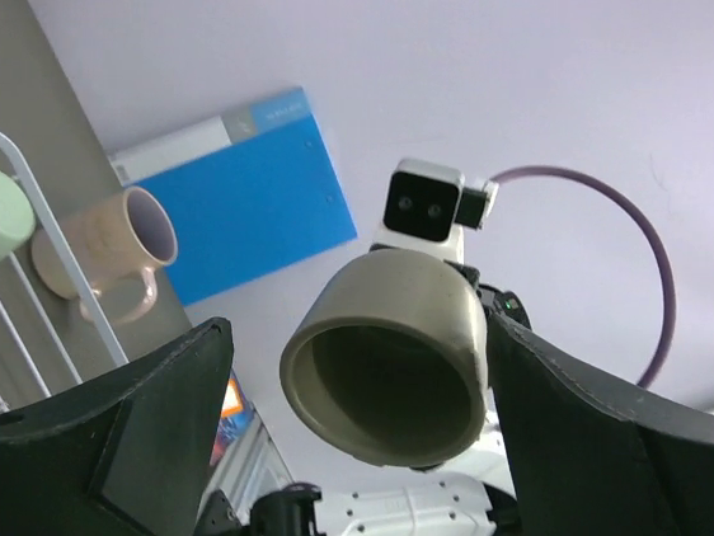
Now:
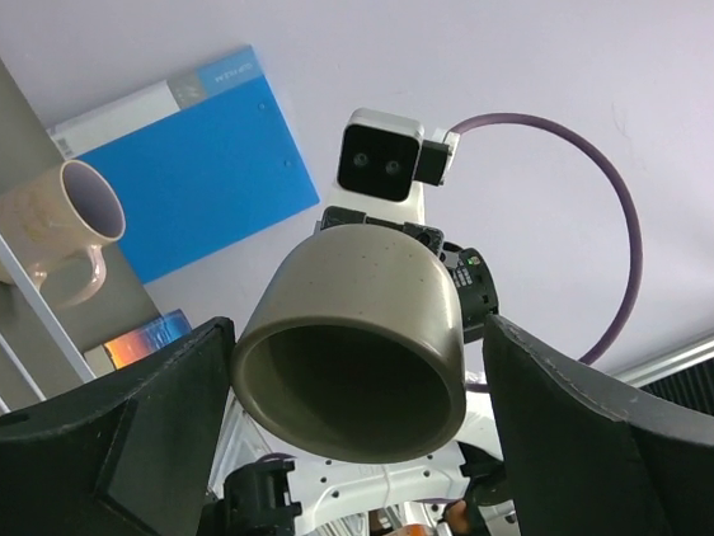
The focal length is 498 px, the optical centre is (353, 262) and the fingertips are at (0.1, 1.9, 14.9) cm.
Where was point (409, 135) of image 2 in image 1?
[451, 182]
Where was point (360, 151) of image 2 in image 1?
[404, 195]
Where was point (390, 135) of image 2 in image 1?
[433, 182]
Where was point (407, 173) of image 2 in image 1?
[447, 216]
